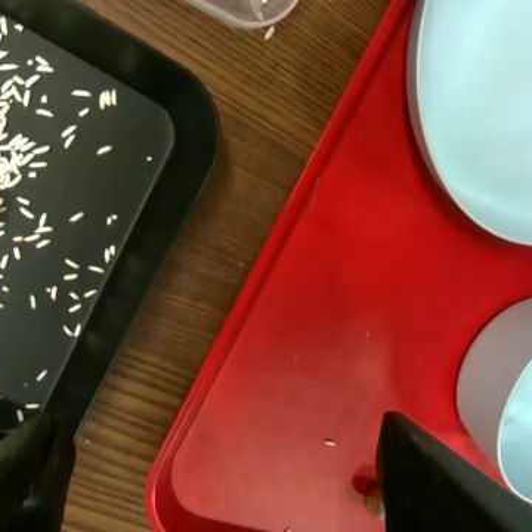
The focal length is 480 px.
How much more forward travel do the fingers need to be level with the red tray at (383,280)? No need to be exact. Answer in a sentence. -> Ignoring sideways offset, the red tray at (383,280) is ahead of the fingertips along the gripper's pointing direction by 0.15 m.
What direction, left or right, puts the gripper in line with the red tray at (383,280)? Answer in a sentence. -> With the gripper as reference, the red tray at (383,280) sits to the right.
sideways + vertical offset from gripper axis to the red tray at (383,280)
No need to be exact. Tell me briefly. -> You'd move 0.08 m to the right and 0.04 m down.
